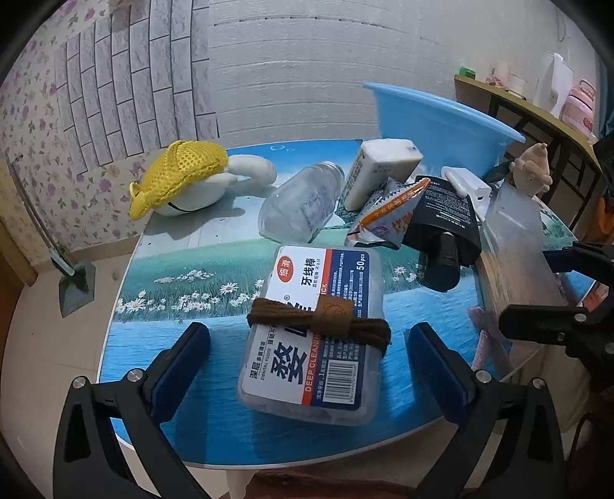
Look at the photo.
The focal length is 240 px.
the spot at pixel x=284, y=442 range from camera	3.1 inches
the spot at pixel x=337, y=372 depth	3.0 inches
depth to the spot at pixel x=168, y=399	2.5 inches
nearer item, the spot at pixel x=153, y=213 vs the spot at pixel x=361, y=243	the spot at pixel x=361, y=243
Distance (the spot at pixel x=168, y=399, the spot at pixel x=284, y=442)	2.1 inches
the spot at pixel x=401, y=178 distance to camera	6.1 inches
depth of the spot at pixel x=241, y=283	5.5 inches
